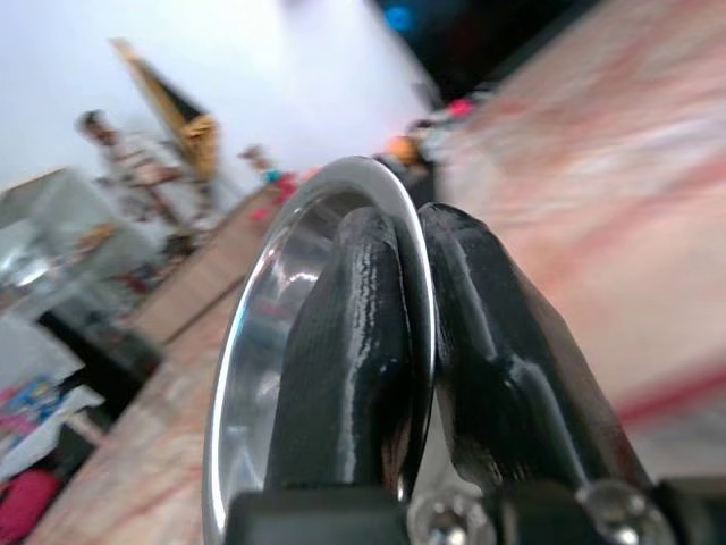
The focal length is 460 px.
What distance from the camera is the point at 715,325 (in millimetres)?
235

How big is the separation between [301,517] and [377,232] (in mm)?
47

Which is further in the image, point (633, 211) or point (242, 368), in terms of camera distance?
point (633, 211)

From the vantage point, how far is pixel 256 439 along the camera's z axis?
6.45 inches

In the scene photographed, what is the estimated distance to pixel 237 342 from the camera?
18.1cm

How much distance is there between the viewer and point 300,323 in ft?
0.228

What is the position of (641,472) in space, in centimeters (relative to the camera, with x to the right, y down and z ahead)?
(3.8, 2.8, 6.1)

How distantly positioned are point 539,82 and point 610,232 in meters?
0.677

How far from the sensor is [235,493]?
149mm

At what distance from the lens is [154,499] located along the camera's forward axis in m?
0.593

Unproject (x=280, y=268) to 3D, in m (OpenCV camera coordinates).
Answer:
(-0.032, 0.001, 0.179)

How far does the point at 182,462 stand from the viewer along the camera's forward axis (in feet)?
2.070

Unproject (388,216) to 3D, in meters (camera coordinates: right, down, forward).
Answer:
(0.006, -0.010, 0.095)

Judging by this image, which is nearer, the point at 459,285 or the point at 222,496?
the point at 459,285

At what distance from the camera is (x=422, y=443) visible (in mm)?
68

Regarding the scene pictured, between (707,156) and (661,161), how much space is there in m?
0.041

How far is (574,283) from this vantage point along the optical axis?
342 millimetres

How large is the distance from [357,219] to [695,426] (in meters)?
0.208

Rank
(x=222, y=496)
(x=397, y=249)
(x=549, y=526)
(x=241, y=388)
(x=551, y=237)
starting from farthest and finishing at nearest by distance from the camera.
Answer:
(x=551, y=237) → (x=241, y=388) → (x=222, y=496) → (x=397, y=249) → (x=549, y=526)

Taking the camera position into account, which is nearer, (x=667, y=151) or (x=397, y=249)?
(x=397, y=249)

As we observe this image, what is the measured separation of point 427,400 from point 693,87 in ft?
1.749

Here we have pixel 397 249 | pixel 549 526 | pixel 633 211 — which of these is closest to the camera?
pixel 549 526

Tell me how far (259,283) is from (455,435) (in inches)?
5.09
